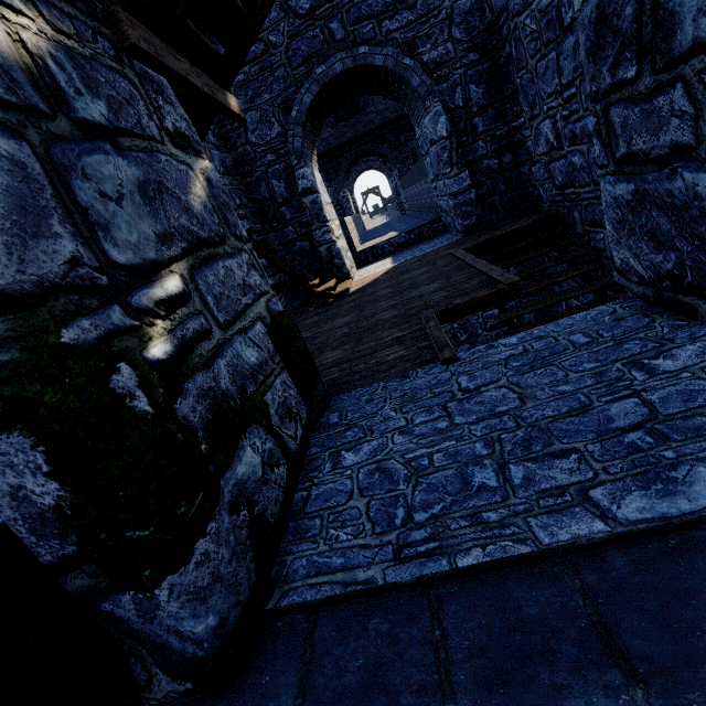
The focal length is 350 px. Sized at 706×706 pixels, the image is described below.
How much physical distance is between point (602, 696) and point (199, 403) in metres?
1.77

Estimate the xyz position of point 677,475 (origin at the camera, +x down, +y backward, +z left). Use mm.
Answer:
(504, -1445, -1330)

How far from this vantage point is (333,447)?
2639mm

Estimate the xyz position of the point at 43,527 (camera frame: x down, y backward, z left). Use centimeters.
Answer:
(60, -121, 106)

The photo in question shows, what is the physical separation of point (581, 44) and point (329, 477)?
3.45 m

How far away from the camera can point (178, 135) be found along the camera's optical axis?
2439mm

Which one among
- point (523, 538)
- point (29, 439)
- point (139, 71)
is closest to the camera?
point (29, 439)

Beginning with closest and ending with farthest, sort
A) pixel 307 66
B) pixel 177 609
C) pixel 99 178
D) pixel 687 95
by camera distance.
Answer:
1. pixel 177 609
2. pixel 99 178
3. pixel 687 95
4. pixel 307 66

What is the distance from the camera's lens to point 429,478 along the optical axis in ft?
6.48

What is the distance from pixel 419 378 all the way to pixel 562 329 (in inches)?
48.1

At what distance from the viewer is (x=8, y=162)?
119cm

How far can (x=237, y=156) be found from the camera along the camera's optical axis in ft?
26.3

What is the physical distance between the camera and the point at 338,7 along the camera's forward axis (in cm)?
699

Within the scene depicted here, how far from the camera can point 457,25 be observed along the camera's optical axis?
276 inches

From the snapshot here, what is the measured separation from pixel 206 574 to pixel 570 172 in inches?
294

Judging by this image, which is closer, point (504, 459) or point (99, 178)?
point (99, 178)

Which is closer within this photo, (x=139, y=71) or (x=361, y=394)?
(x=139, y=71)

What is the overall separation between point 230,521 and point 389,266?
8022mm

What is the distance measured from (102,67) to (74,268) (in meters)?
1.37

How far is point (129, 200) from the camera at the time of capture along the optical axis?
171 cm

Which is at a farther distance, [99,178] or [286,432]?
[286,432]

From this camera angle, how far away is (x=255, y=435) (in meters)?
2.07

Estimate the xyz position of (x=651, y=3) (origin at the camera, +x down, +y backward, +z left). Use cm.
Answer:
(-183, -185, -156)
